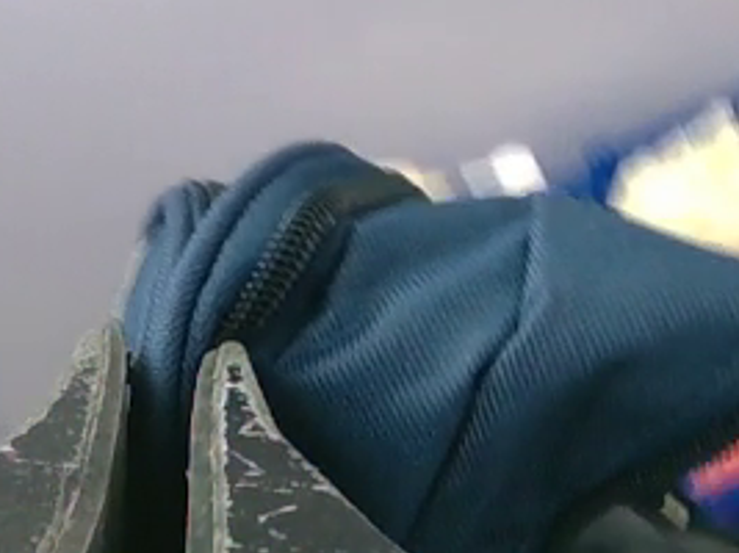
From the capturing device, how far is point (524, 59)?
75.1 cm

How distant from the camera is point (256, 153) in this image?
75.7 centimetres

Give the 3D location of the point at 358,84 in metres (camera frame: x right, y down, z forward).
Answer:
(-0.009, -0.131, 0.740)

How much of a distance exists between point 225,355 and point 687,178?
686 millimetres

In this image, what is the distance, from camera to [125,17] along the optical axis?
68.0cm

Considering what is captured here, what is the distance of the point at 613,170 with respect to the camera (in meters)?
0.808

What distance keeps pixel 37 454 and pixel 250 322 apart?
0.186ft

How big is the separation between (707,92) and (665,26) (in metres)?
0.066

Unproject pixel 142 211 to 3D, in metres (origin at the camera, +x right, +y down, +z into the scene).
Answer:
(-0.164, -0.047, 0.767)

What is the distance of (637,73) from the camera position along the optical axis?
77.2cm

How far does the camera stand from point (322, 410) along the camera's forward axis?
0.506 ft

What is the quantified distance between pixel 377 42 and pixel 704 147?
244 millimetres

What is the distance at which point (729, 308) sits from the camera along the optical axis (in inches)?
6.40

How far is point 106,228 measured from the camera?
76.9cm

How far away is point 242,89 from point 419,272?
58.1 centimetres

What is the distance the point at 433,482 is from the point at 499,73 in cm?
62.7

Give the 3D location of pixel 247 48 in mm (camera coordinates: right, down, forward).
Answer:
(-81, -151, 708)

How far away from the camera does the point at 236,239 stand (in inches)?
5.84
